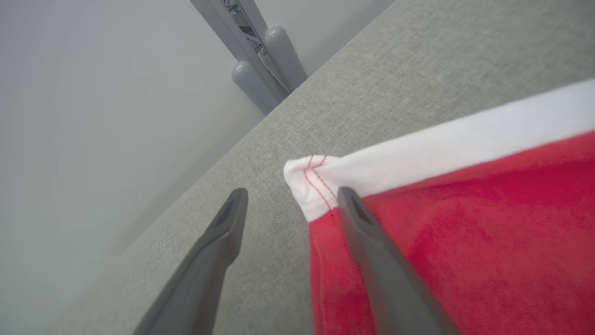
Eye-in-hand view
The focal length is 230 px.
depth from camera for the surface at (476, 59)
around 11.5 centimeters
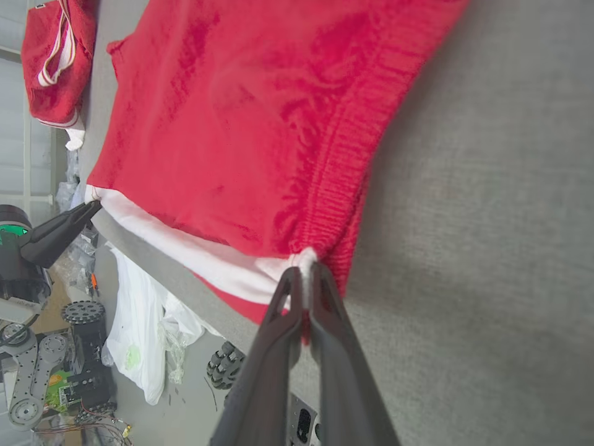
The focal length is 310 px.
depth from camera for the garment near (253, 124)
around 14.2 centimeters
